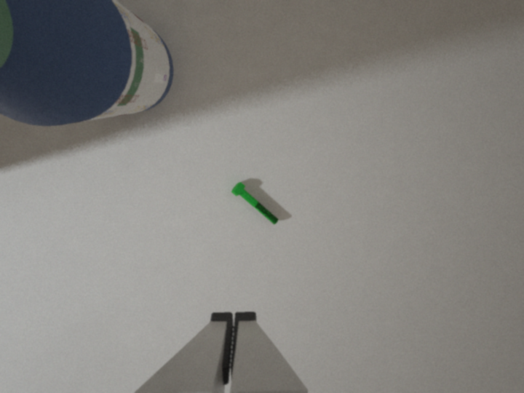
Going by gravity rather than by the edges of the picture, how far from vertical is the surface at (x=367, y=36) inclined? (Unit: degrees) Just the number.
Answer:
90
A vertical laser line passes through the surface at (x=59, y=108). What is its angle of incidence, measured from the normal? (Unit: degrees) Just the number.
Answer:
63
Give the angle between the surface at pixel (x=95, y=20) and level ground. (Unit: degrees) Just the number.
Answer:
63
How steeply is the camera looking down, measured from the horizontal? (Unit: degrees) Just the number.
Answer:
72
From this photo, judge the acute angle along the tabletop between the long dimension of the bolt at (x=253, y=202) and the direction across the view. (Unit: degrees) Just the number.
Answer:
43
